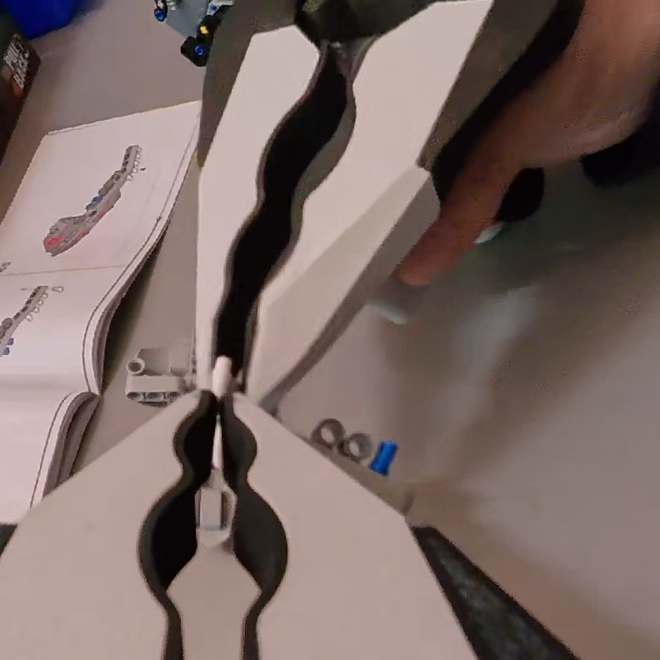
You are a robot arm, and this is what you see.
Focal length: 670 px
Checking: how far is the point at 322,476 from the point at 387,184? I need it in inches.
2.9
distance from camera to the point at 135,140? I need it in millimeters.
405
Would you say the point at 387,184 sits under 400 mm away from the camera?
Yes
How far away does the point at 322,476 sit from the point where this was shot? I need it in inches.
4.2
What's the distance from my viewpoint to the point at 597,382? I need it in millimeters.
234
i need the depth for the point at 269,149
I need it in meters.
0.178
